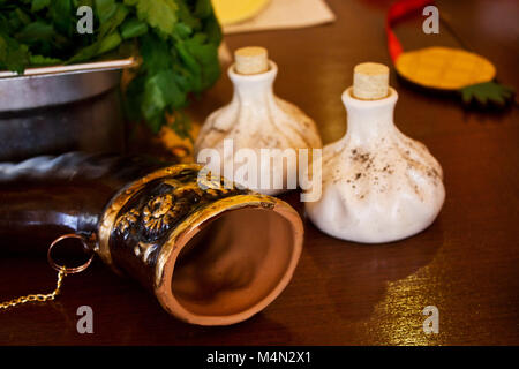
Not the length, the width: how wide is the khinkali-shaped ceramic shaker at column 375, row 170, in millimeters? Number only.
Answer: 59
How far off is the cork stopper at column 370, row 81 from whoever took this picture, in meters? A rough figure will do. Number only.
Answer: 0.46
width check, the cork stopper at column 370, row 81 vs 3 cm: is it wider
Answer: No
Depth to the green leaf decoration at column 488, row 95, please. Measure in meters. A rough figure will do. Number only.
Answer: 0.61
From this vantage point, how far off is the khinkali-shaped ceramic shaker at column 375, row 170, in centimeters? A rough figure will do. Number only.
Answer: 47
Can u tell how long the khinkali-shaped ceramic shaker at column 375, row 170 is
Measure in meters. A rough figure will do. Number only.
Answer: 0.09
